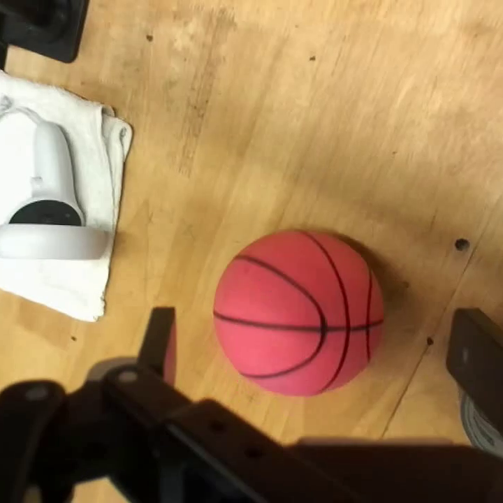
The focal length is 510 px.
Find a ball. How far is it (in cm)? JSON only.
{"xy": [299, 312], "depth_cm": 31.4}
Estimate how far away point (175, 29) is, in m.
0.428
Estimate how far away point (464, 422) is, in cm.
35.7
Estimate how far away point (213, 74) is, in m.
0.422
